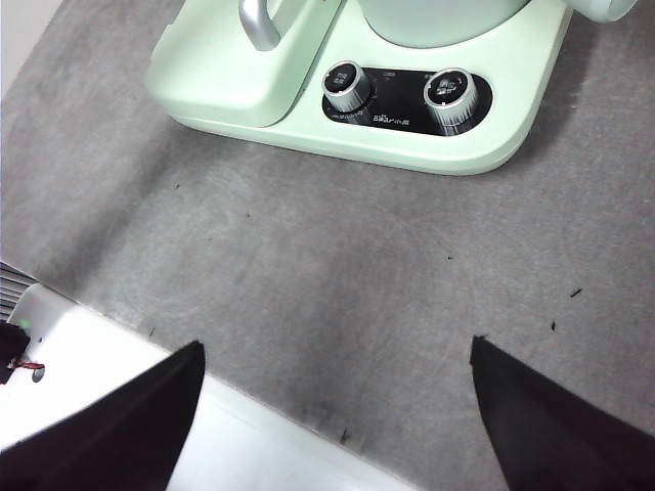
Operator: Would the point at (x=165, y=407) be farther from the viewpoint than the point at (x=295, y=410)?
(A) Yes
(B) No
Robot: B
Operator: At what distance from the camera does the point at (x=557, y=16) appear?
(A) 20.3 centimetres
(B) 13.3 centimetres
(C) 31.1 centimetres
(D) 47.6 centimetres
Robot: C
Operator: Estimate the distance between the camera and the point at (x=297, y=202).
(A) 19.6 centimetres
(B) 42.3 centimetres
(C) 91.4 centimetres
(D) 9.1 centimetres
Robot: B
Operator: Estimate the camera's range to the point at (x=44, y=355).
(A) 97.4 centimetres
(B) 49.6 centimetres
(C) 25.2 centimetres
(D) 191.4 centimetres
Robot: B
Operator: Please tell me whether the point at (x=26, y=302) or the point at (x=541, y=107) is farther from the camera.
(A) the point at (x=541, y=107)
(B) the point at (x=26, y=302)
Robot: B
